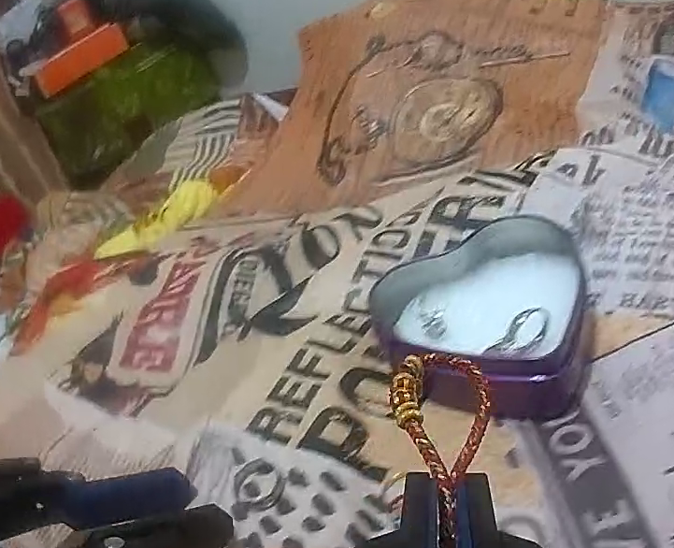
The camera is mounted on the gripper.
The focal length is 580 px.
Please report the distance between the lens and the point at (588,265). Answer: 10.8 inches
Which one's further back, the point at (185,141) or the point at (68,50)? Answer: the point at (68,50)
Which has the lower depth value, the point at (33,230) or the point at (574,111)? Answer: the point at (574,111)
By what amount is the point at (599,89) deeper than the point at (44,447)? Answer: 8.1 inches
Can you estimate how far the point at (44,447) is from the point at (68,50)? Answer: 57.1 inches
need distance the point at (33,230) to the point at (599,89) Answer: 40.8 inches
